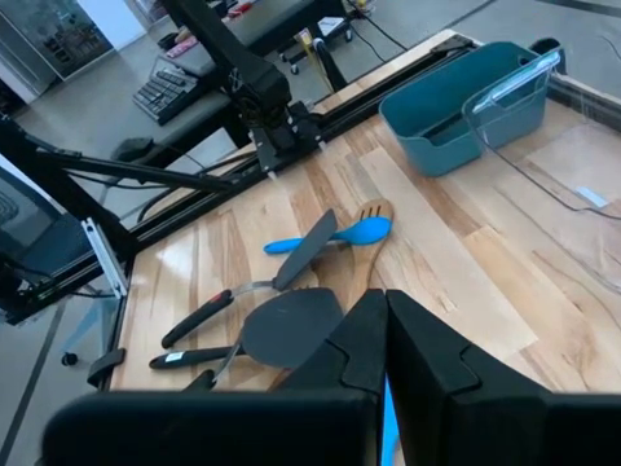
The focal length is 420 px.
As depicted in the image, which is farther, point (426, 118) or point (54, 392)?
point (54, 392)

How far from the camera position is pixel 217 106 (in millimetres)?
1041

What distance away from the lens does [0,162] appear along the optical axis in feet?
6.71

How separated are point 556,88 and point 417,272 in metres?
0.33

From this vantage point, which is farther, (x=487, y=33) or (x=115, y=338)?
(x=487, y=33)

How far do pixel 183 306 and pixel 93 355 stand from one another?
191.8 centimetres

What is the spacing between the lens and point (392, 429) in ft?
1.17

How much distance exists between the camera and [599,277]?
1.181ft

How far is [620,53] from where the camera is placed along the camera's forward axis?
6.253ft

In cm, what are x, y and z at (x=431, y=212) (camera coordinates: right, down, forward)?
(15.3, -2.5, 52.1)

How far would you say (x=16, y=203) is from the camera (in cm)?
210.9

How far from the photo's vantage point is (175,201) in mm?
866

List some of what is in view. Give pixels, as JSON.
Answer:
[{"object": "teal bin", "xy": [462, 105]}]

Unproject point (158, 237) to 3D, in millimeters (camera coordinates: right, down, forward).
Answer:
(-288, 9, 828)

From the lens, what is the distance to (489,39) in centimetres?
261.7

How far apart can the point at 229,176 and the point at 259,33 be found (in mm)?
465

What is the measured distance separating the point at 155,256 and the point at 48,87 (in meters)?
5.84

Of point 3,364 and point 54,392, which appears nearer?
point 54,392
